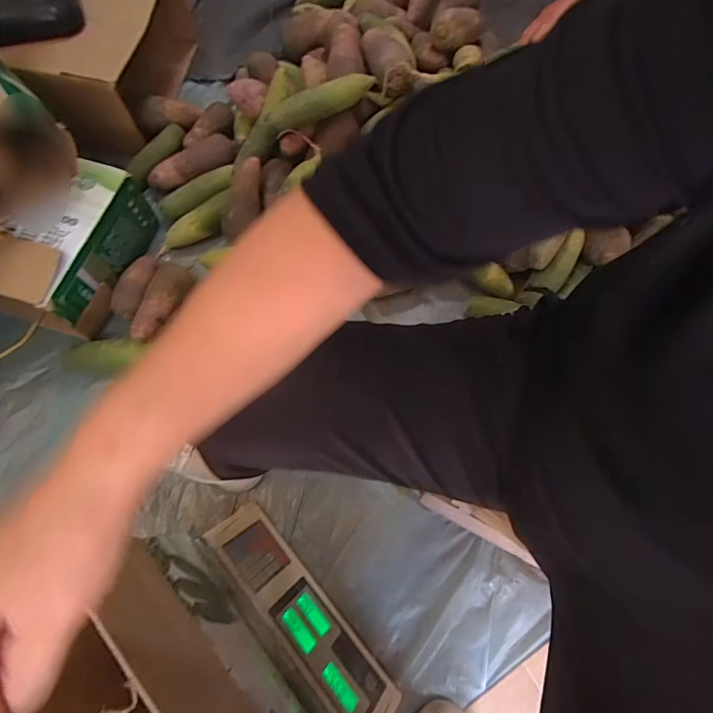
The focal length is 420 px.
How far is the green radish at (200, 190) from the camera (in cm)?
80.2
